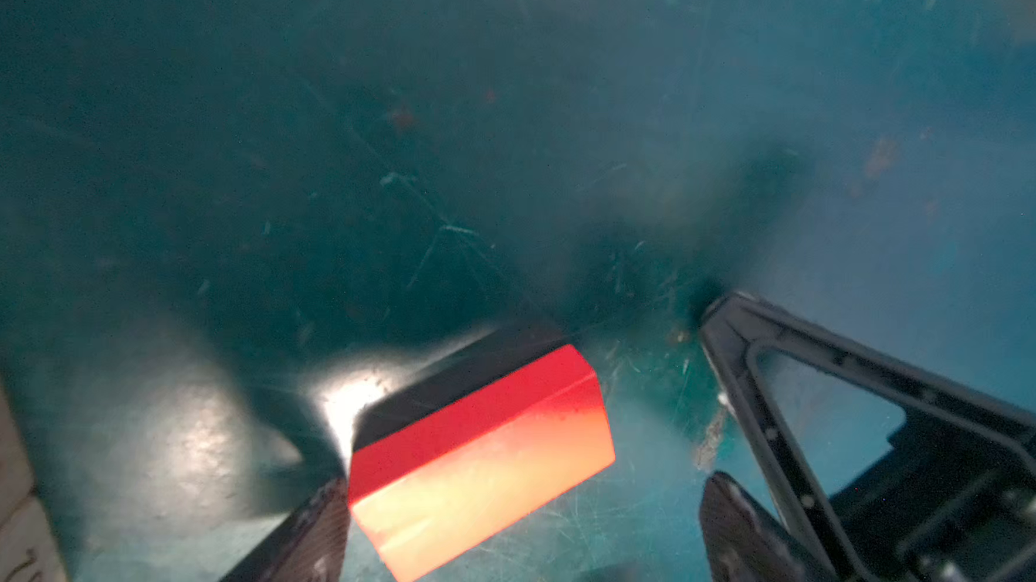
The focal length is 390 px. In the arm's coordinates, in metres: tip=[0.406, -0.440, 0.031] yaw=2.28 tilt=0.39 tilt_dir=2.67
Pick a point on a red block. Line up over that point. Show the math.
Red block: at (482, 445)
Where the gripper would land: (522, 485)
Gap right in the picture ≈ -0.010 m
Gap up in the picture ≈ 0.013 m
Picture right, in the arm's axes = (cos(yaw), sin(yaw)) = (cos(2.28), sin(2.28)) = (-0.651, 0.759)
Picture up, in the arm's axes = (-sin(yaw), cos(yaw)) = (-0.759, -0.651)
Move = gap right × picture right + gap up × picture up = -0.010 × (-0.651, 0.759) + 0.013 × (-0.759, -0.651) = (-0.003, -0.016) m
New position = tip + move = (0.406, -0.440) + (-0.003, -0.016) = (0.403, -0.456) m
Length of the move = √((-0.003)² + (-0.016)²) = 0.016 m
Lined up to begin with (within 0.02 m)? 0.016 < 0.02, so yes
